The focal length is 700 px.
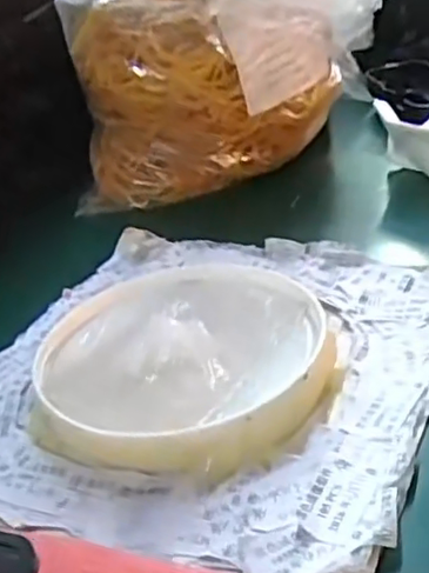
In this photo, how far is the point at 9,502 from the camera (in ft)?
0.83

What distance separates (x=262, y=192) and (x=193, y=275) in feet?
0.44

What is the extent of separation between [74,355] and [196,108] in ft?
0.62

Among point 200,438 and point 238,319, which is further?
point 238,319

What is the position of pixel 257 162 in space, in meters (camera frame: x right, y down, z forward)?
(0.028, -0.078, 0.460)

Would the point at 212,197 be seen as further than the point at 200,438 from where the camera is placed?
Yes

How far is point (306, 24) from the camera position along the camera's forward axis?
0.43 metres

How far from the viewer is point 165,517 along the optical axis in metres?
0.23

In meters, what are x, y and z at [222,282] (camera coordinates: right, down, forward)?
(0.004, -0.001, 0.337)

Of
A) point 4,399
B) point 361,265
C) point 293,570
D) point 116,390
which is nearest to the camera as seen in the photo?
point 293,570

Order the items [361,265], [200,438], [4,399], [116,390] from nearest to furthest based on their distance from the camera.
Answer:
[200,438] < [116,390] < [4,399] < [361,265]

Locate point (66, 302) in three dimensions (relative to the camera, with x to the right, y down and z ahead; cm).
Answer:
(-7.4, 0.9, 36.8)

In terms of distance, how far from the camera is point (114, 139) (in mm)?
465

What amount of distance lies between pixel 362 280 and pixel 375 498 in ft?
0.46

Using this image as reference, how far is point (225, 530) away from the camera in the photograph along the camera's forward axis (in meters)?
0.22

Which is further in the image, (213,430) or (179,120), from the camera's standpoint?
(179,120)

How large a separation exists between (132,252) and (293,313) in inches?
4.79

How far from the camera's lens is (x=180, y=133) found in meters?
0.44

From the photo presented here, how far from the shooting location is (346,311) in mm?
320

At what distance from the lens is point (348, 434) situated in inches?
9.88

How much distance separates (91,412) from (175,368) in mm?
37

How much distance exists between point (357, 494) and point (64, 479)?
107 mm

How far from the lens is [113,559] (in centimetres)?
21.3
